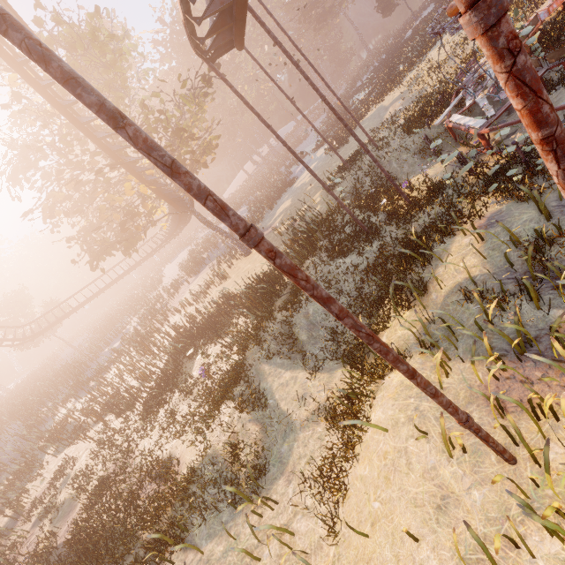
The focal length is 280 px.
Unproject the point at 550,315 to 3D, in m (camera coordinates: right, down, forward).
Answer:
(5.40, 0.67, 5.70)

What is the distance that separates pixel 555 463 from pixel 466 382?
1867 mm

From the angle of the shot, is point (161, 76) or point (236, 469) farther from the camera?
point (161, 76)

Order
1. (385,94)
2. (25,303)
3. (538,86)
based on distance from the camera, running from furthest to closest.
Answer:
(25,303)
(385,94)
(538,86)

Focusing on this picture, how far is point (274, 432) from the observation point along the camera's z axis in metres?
9.14

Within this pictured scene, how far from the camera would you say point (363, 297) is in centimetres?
1090

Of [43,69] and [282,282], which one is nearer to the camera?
[43,69]

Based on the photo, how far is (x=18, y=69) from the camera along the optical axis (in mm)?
11062

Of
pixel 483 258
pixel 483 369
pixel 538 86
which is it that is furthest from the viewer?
pixel 483 258

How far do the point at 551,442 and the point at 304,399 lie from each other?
239 inches

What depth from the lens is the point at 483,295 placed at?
6.88 meters

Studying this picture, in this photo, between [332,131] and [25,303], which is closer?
[332,131]

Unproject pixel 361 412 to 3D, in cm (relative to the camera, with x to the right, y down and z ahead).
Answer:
(207, 342, 742)

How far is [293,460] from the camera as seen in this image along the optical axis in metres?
8.15

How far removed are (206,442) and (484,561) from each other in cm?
805

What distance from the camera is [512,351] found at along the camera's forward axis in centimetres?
571

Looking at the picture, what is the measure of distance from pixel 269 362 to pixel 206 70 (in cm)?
6184

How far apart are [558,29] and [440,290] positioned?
12.5 m

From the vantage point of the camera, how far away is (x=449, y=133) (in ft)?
44.2

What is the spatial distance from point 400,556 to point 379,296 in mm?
7331

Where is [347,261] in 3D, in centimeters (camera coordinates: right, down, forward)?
(284, -91, 1235)

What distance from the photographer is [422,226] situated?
10.8 meters

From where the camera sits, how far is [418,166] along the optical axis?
14562 mm
